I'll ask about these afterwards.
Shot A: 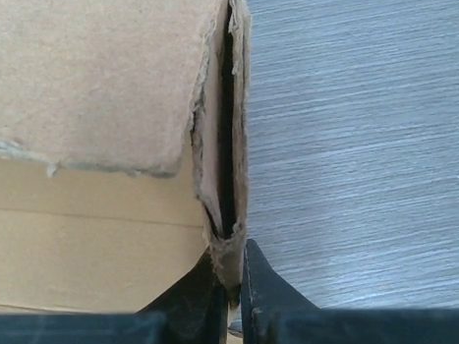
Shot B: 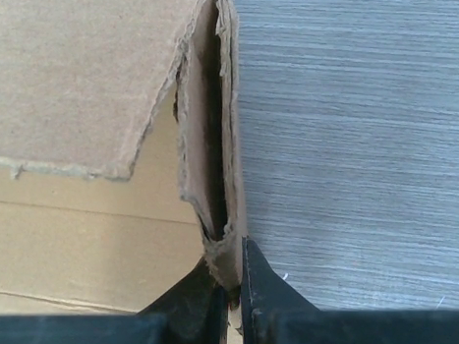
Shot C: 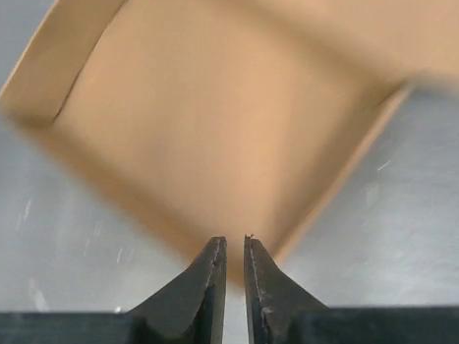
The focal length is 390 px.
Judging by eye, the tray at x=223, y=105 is 0.349 m from the camera.
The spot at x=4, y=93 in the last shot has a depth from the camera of 0.333 m.
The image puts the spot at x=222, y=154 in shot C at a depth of 0.346 m.
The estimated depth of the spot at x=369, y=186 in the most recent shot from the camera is 0.321 m.
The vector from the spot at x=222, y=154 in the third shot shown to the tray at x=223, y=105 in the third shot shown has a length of 0.044 m.
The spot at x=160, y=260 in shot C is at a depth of 0.351 m.
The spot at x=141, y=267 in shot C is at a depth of 0.354 m.
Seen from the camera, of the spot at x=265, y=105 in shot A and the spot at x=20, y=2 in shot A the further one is the spot at x=265, y=105 in shot A.
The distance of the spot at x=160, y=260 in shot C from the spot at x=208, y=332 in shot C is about 0.275 m.
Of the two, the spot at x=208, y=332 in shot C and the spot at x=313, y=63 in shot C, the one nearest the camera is the spot at x=208, y=332 in shot C.
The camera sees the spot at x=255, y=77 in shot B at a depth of 0.260 m.
